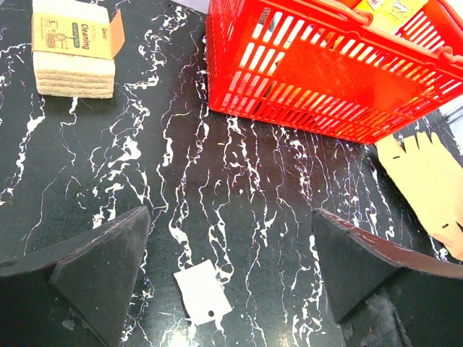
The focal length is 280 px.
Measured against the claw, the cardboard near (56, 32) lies left.
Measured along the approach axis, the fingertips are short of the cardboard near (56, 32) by 31.9 centimetres.
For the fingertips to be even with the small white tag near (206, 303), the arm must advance 1.9 centimetres.
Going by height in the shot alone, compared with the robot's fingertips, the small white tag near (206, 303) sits lower.
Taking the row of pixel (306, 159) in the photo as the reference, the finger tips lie below it.
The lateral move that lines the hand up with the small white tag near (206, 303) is 2.9 centimetres to the left.
